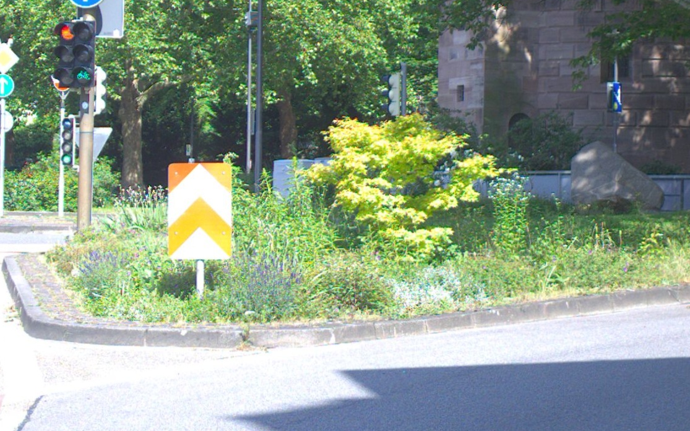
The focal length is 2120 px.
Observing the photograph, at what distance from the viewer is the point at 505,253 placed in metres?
22.4

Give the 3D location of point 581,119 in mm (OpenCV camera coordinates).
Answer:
(6235, -2533, 56332)

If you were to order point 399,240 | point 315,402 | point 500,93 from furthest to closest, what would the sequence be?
point 500,93 > point 399,240 > point 315,402

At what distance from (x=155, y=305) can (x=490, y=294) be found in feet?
10.6

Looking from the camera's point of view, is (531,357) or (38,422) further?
(531,357)

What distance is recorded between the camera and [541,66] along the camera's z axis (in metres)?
61.7

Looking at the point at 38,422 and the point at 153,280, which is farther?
the point at 153,280

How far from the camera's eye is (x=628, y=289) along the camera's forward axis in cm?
1954

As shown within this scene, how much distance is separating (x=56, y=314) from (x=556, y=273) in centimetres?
486

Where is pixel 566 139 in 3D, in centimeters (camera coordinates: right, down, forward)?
(586, -200, 5638)

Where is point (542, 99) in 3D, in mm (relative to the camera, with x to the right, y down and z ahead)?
(5702, -3335, 61618)

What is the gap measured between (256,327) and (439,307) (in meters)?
2.13

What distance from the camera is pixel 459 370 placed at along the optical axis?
47.4 feet

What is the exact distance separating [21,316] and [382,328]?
4.09m

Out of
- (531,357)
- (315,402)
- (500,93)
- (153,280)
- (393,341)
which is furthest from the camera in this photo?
(500,93)

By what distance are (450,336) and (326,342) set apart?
4.66 ft

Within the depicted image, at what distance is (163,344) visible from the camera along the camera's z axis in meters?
15.9

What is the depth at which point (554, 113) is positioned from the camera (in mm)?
61815

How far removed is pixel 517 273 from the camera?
18.9 meters

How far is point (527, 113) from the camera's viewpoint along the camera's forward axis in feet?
202

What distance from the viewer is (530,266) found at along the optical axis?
19.2 m

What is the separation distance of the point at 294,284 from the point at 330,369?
87.7 inches

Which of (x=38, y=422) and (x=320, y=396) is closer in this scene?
(x=38, y=422)
